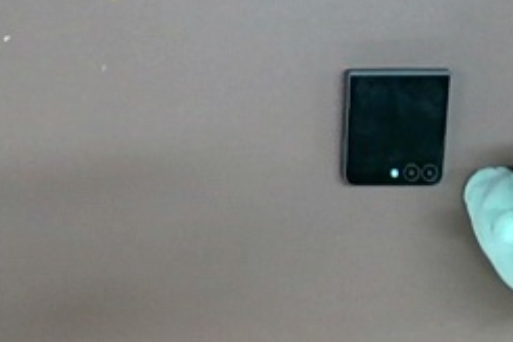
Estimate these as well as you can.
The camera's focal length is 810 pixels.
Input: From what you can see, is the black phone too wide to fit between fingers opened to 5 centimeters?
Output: Yes
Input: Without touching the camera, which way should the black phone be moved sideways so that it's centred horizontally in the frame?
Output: Left
